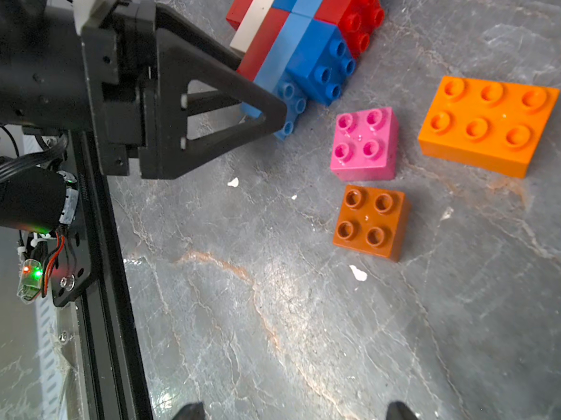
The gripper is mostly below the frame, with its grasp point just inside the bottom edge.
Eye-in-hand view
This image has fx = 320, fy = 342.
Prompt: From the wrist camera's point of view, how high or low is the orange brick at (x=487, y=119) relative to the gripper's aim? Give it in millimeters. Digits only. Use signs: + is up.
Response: +67

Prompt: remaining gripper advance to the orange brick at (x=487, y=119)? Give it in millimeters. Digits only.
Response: 89

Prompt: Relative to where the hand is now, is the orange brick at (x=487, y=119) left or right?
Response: right

